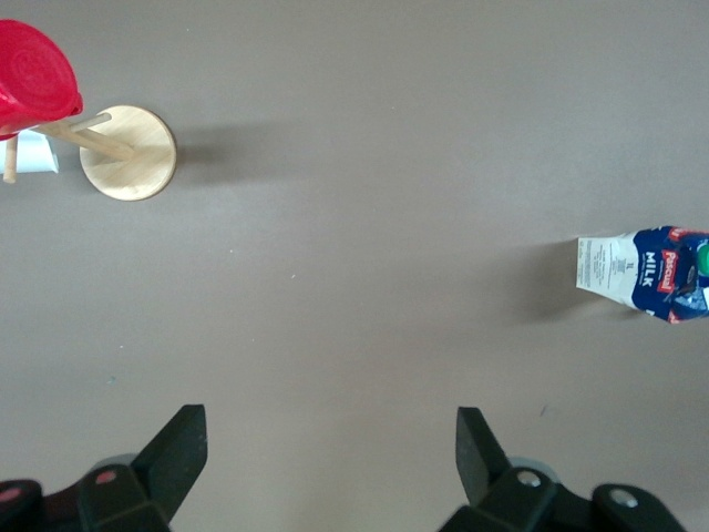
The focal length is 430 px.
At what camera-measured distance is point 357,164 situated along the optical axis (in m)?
0.587

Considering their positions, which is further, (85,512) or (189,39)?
(189,39)

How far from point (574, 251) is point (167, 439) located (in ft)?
1.977

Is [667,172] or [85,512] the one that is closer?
[85,512]

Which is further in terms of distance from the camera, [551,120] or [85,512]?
[551,120]

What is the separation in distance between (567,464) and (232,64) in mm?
743

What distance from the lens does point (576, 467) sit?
632 mm

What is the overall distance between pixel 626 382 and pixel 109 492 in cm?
69.7

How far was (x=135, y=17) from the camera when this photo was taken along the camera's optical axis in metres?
0.563

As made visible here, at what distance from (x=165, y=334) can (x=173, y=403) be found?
10.3 cm

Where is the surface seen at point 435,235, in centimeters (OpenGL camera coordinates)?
(10.8, 4.9, -59.7)

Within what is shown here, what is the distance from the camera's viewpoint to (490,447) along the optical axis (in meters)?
0.121

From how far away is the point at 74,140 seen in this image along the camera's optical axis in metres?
0.448

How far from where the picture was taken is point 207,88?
57.4 centimetres

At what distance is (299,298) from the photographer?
60.2cm

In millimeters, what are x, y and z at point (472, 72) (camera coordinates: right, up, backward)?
(155, 268, -578)

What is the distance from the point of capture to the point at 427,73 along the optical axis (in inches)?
22.73
